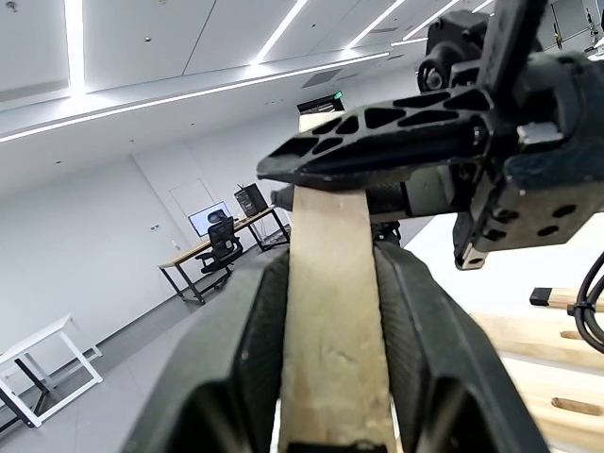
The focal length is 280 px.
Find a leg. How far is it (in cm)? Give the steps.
Pixel: (329, 320)
Opposite edges: (286, 319), (380, 319)
Size in pixels = 380 − 286 = 94 px
Real size ≈ 2.6 cm
Distance = focal length × real size ÷ size in pixels = 280 × 2.6 ÷ 94 = 7.7 cm
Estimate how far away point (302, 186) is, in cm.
9.8
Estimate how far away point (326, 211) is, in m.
0.092
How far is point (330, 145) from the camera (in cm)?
9.9
